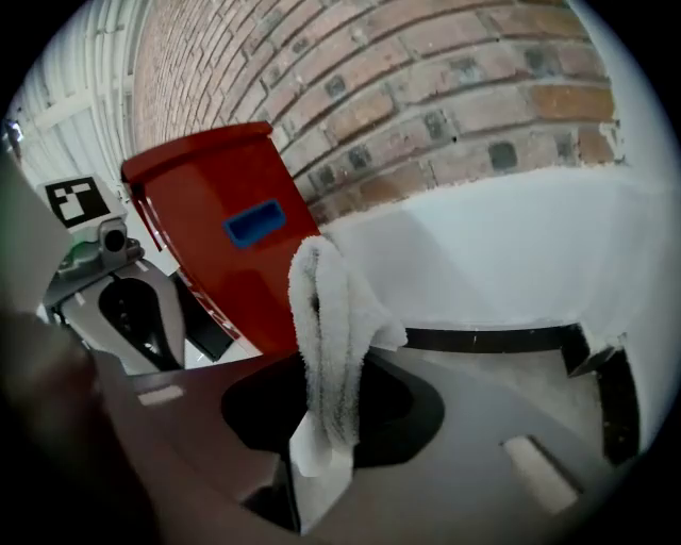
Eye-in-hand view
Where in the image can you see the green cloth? green cloth not found
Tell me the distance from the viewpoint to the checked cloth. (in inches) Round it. not in the image
